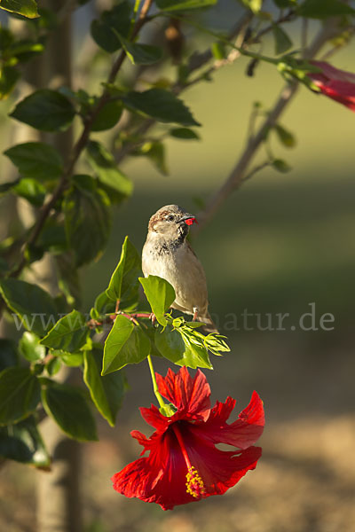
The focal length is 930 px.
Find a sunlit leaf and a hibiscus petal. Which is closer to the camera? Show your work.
Sunlit leaf: at (104, 386), depth ≈ 84.3 cm
Hibiscus petal: at (156, 475), depth ≈ 73.5 cm
Depths: 73.5 < 84.3
Answer: hibiscus petal
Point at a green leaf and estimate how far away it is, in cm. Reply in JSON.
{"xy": [86, 219], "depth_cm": 94.1}
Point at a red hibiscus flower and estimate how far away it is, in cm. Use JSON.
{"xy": [192, 445], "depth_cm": 75.6}
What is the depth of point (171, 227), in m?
0.693
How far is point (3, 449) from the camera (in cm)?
96.2
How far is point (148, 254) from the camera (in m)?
0.725
